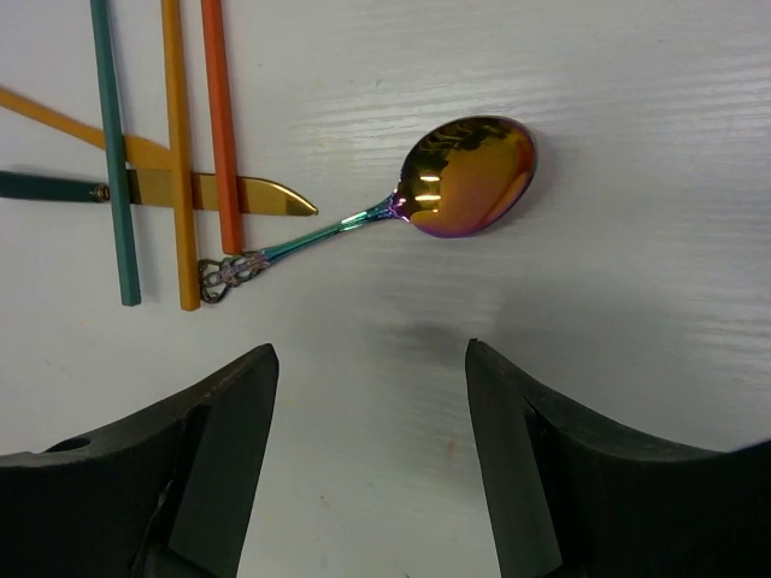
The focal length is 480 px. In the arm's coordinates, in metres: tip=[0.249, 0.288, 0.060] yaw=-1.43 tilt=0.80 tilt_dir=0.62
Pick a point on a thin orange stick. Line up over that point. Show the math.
Thin orange stick: pixel (183, 201)
Where the gripper would land: (411, 329)
Gap right in the picture ≈ -0.099 m
Gap up in the picture ≈ 0.048 m
Picture right, in the arm's axes = (cos(yaw), sin(yaw)) = (cos(-1.43), sin(-1.43)) = (0.140, -0.990)
Picture up, in the arm's axes = (-sin(yaw), cos(yaw)) = (0.990, 0.140)
Move = gap right × picture right + gap up × picture up = -0.099 × (0.140, -0.990) + 0.048 × (0.990, 0.140) = (0.034, 0.105) m
Target = tip + move = (0.249, 0.288) + (0.034, 0.105) = (0.283, 0.393) m
Length of the move = √(0.034² + 0.105²) = 0.110 m
Lined up before the move (within 0.02 m)? 0.110 ≥ 0.02, so no
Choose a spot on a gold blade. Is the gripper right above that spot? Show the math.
Gold blade: pixel (260, 198)
Where the gripper would land: (411, 329)
Gap right in the picture ≈ -0.063 m
Gap up in the picture ≈ 0.049 m
Picture right, in the arm's axes = (cos(yaw), sin(yaw)) = (cos(-1.43), sin(-1.43)) = (0.140, -0.990)
Picture up, in the arm's axes = (-sin(yaw), cos(yaw)) = (0.990, 0.140)
Move = gap right × picture right + gap up × picture up = -0.063 × (0.140, -0.990) + 0.049 × (0.990, 0.140) = (0.040, 0.069) m
Target = tip + move = (0.249, 0.288) + (0.040, 0.069) = (0.289, 0.357) m
Length of the move = √(0.040² + 0.069²) = 0.080 m
Lined up (within 0.02 m)? 0.080 ≥ 0.02, so no
